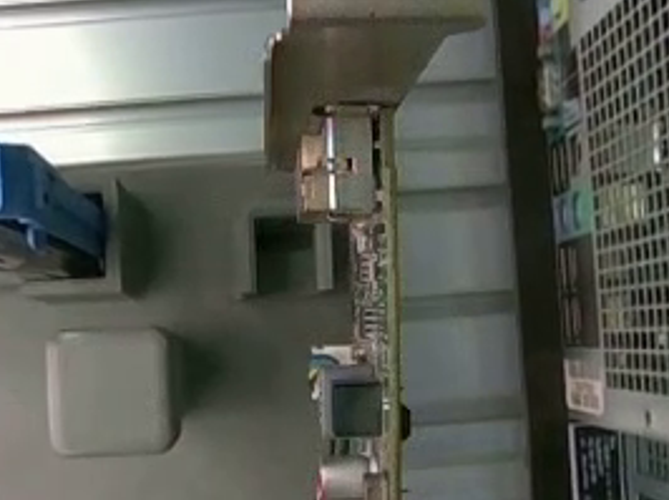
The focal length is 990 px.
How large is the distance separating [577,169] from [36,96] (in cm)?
19.6

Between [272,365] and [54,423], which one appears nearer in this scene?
[54,423]

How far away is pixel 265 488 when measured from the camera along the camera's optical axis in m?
0.358

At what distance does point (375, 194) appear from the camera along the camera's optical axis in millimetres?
144

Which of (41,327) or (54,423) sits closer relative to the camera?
(54,423)

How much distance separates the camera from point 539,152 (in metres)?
0.361

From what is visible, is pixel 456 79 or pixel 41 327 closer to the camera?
pixel 41 327

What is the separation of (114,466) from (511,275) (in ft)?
0.534

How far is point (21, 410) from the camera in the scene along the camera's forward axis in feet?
1.157

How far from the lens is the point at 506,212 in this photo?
1.232ft

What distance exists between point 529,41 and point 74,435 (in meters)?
0.225

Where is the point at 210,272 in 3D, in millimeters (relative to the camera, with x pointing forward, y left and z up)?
(364, 46, -9)

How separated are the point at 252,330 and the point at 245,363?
0.012 meters

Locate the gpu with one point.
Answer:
(373, 350)

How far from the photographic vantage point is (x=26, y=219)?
0.713 ft

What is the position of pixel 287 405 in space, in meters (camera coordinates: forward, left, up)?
(0.361, 0.017, -0.058)

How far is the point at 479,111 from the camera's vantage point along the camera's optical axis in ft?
1.243

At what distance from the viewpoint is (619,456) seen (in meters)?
0.354
